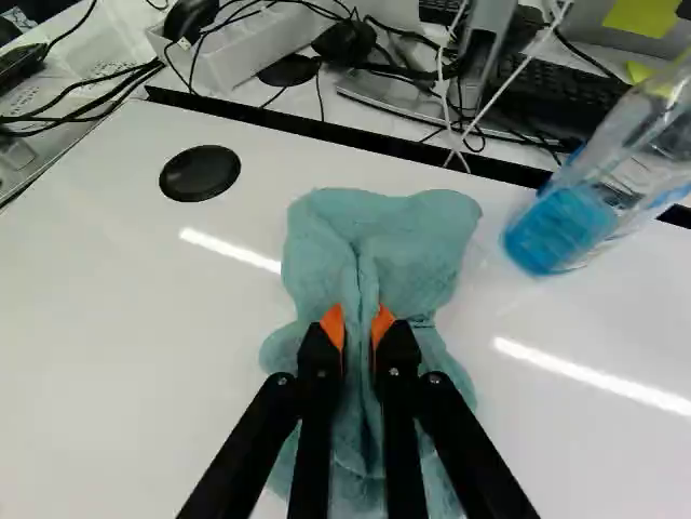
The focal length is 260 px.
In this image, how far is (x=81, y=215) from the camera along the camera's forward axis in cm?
26.7

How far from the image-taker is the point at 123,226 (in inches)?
10.24

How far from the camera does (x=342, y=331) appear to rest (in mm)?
137

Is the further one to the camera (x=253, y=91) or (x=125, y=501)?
(x=253, y=91)

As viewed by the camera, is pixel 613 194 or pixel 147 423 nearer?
pixel 613 194

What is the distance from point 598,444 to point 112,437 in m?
0.344

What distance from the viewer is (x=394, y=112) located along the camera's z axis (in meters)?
0.332

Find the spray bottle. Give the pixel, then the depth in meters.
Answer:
(560, 224), 0.188 meters

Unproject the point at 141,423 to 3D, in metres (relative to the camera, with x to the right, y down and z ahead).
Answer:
(-0.153, 0.111, 0.181)

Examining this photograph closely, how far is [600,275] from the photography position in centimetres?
23.5

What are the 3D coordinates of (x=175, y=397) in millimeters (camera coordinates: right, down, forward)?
(-133, 95, 189)

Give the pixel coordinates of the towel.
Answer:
(420, 243)

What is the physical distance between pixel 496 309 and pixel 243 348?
0.213 metres

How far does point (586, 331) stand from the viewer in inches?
8.32

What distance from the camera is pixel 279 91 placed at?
35.7 centimetres

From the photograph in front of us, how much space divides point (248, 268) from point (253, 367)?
0.088 m

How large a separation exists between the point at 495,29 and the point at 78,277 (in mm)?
466

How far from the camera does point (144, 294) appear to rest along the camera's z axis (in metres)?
0.226

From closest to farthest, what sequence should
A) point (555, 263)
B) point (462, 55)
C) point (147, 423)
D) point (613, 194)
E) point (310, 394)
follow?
point (310, 394) → point (613, 194) → point (147, 423) → point (555, 263) → point (462, 55)

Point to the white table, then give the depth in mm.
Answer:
(108, 335), 210 mm
